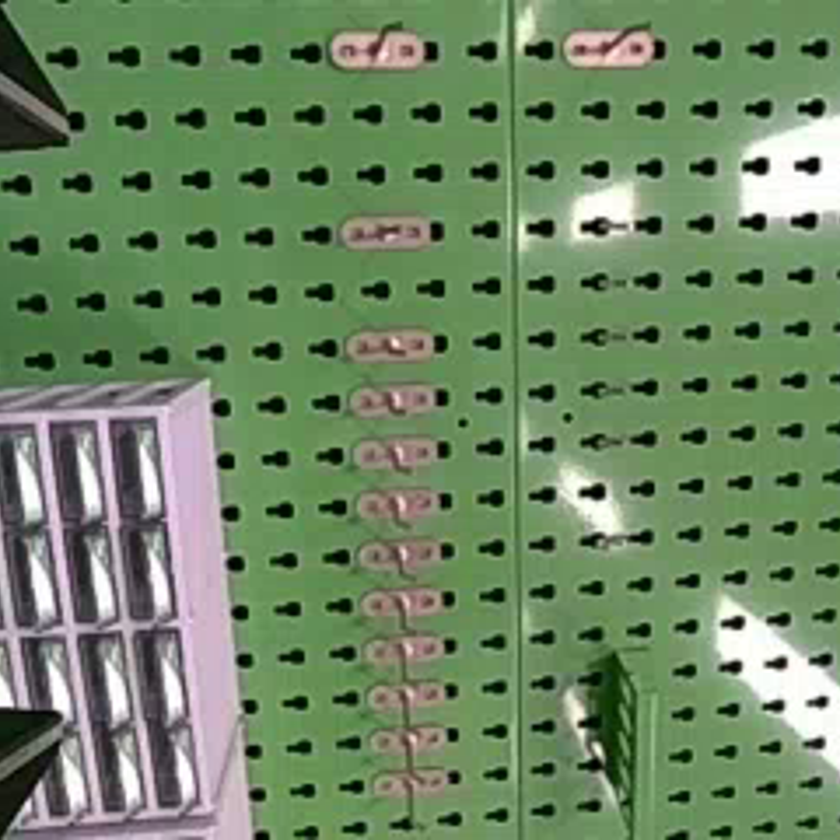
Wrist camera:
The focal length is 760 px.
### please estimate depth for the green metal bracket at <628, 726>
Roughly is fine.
72 centimetres.

